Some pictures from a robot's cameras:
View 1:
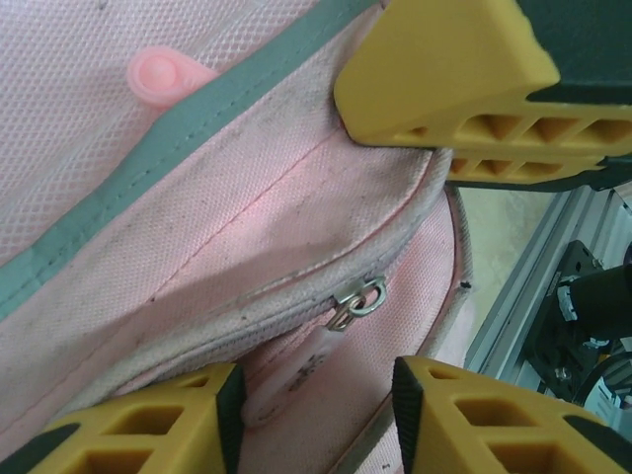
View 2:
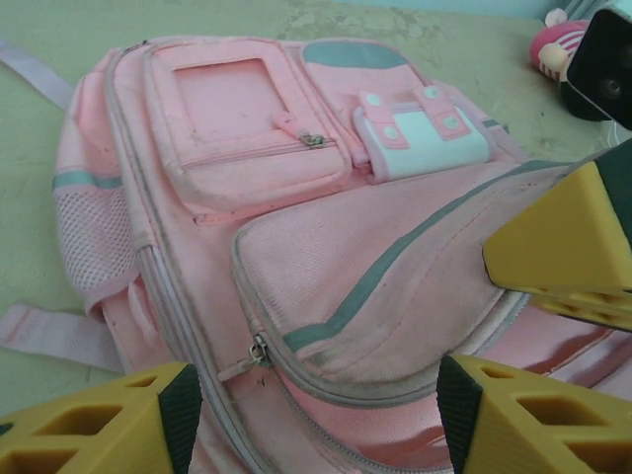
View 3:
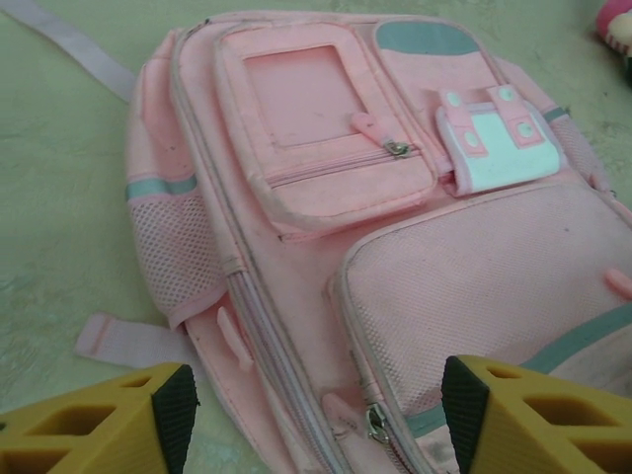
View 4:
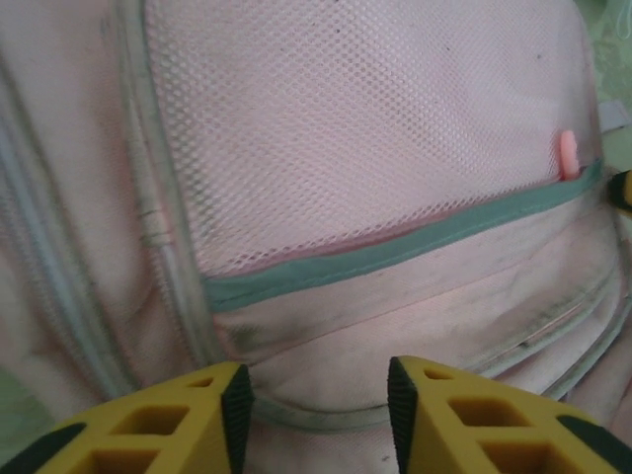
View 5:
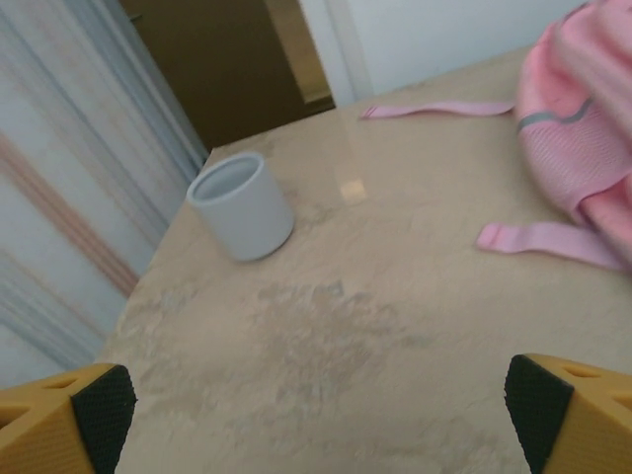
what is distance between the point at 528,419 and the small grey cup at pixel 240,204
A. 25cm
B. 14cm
A
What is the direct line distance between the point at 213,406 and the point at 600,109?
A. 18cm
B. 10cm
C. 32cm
C
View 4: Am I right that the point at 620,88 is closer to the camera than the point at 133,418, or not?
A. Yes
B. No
B
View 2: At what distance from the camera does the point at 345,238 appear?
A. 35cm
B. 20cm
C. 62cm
B
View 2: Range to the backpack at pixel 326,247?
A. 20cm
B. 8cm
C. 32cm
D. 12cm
A
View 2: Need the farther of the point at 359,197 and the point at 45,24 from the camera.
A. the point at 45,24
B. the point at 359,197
A
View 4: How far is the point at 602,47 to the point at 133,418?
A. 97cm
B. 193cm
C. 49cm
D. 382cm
C
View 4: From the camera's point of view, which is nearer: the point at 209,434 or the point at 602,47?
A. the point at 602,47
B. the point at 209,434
B
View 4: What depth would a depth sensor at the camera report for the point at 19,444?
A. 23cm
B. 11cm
B
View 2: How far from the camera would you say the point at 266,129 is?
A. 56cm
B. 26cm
B
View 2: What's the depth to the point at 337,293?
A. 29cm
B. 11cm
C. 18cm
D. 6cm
C
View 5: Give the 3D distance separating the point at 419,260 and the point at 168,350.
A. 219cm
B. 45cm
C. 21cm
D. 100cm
C
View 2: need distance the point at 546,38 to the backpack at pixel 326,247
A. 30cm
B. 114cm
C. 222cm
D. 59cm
D
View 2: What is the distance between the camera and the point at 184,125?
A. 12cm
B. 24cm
B
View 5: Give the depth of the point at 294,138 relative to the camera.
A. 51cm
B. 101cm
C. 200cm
A
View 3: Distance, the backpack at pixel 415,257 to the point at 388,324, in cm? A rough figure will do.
4cm
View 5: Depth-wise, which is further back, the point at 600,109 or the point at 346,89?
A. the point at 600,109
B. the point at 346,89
B
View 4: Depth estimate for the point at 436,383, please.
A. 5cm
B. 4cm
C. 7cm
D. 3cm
C
